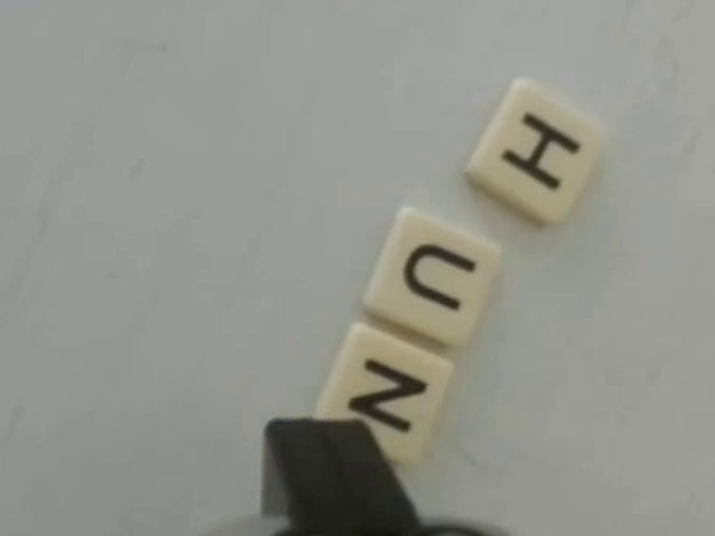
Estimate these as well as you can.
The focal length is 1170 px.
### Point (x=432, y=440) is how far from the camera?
20.6cm

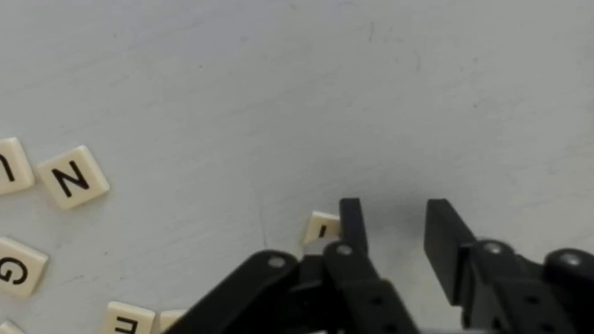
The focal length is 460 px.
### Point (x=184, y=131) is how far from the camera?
17.0cm

